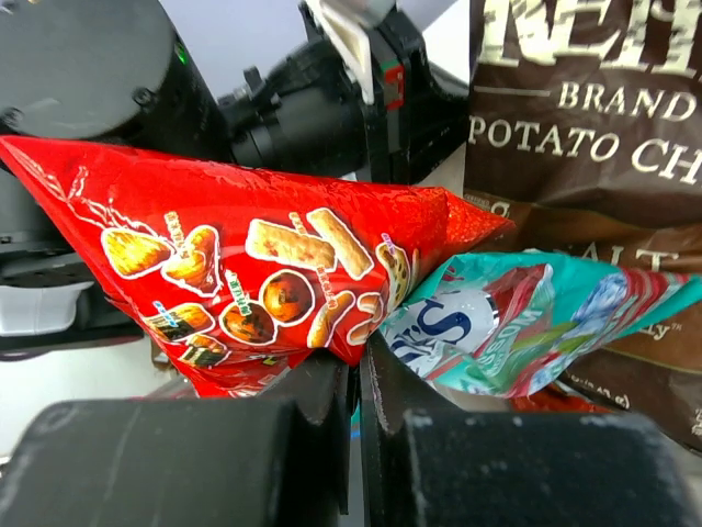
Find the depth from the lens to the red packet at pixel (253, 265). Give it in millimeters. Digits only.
95
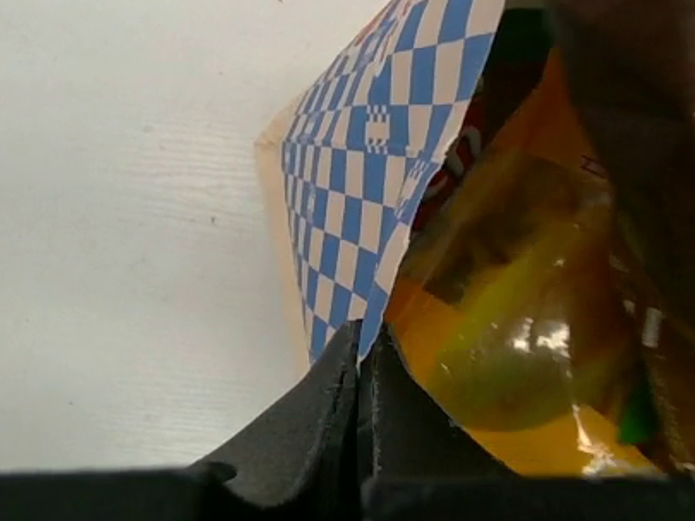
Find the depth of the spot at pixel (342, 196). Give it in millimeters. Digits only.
179
